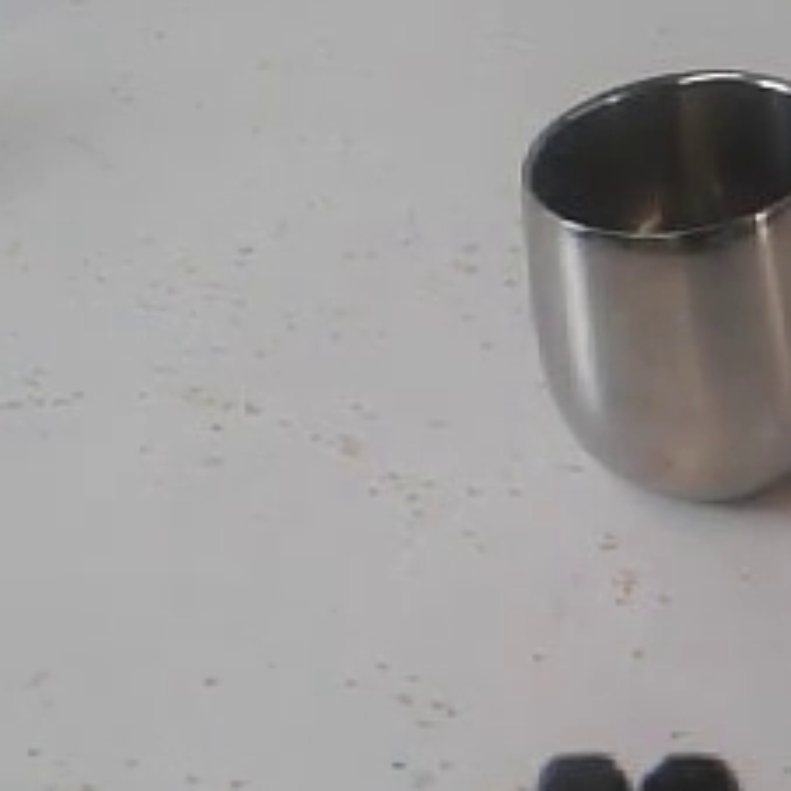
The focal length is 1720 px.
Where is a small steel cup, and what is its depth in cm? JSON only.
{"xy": [698, 379], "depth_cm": 34.2}
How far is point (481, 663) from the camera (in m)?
0.346
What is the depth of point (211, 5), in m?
0.640
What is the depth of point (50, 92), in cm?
60.3
